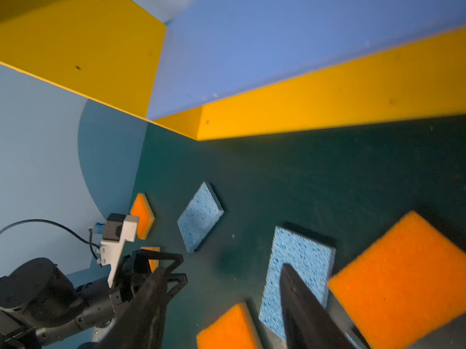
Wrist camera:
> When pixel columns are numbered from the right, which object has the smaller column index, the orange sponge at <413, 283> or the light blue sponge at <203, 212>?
the orange sponge
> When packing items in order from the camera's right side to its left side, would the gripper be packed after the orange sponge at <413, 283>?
yes
